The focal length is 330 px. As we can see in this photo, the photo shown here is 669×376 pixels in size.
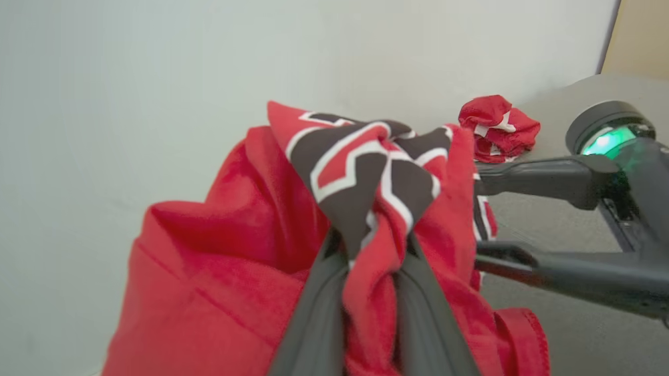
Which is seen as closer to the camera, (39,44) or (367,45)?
(39,44)

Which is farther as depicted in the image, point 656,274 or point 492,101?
point 492,101

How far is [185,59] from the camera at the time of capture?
502 mm

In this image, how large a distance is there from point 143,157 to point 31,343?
1.148 feet

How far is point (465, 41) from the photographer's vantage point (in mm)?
819

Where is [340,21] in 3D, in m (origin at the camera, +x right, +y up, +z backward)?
(0.012, 0.318, -0.611)

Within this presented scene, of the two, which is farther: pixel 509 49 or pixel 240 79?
pixel 509 49

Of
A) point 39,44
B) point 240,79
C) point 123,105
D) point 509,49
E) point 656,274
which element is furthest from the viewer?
point 509,49

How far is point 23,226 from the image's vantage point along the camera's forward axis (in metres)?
0.470

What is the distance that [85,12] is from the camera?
0.420 metres

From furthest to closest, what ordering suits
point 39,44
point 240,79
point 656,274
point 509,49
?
point 509,49 > point 240,79 > point 39,44 > point 656,274

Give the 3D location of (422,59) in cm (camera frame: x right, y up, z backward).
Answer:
(21.1, 30.9, -76.2)

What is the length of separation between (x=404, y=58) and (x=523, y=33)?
510 mm

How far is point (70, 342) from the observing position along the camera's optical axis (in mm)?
567

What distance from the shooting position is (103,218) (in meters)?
0.525

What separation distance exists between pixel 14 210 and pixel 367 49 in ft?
2.077

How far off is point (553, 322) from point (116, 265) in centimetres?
67.7

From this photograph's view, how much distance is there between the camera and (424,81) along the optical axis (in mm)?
794

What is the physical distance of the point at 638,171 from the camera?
137mm

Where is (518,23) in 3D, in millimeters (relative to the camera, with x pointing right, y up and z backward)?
(553, 495, -915)

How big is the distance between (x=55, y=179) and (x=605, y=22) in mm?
1854

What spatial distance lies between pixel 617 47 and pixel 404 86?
1.142 meters

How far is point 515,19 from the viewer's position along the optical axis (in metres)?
0.897
